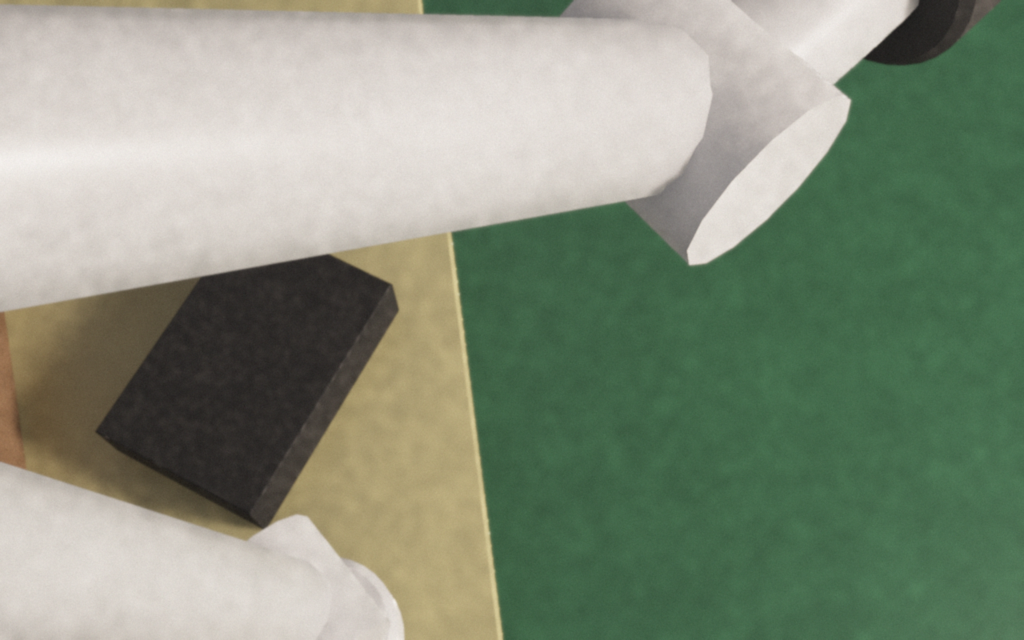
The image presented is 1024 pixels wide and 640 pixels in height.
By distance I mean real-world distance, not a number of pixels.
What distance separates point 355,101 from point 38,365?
1.674 feet

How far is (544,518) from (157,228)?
1079mm

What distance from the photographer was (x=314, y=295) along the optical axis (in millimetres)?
601

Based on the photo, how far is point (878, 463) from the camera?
122.7 centimetres

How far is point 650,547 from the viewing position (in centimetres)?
119.6

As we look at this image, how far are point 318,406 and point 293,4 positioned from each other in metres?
0.28

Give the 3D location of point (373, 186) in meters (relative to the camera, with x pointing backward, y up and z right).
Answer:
(-0.185, 0.022, -0.023)

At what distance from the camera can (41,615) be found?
0.25 meters

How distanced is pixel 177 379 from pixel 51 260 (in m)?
0.45

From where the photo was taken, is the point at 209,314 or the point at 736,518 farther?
the point at 736,518

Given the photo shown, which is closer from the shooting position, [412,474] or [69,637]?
[69,637]

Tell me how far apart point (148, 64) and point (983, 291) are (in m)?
1.29

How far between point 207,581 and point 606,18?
0.20 metres

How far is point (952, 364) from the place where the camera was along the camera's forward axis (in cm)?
127.0

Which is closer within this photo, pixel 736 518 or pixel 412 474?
pixel 412 474

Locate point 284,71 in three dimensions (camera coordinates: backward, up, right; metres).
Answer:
(-0.171, 0.037, -0.034)

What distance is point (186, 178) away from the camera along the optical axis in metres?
0.16

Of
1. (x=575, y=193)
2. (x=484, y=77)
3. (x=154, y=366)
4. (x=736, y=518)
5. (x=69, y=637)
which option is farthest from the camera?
(x=736, y=518)

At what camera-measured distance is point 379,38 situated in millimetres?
191

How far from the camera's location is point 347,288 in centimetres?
60.3

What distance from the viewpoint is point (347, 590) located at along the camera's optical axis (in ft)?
1.53

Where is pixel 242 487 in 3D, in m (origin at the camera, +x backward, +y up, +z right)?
(-0.562, -0.083, -0.133)

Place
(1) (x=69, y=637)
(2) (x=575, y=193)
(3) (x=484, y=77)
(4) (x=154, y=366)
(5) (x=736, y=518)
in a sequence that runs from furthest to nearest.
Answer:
(5) (x=736, y=518) → (4) (x=154, y=366) → (1) (x=69, y=637) → (2) (x=575, y=193) → (3) (x=484, y=77)
